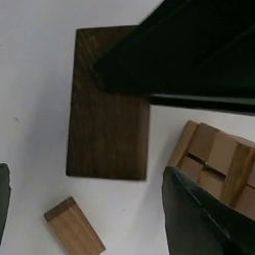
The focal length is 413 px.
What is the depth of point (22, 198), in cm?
34.8
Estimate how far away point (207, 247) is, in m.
0.08
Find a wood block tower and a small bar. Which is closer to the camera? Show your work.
Wood block tower: pixel (242, 173), depth: about 31.0 cm
Small bar: pixel (75, 231), depth: about 35.8 cm
Depths: 31.0 < 35.8
Closer: wood block tower
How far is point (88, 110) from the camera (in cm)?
15.9
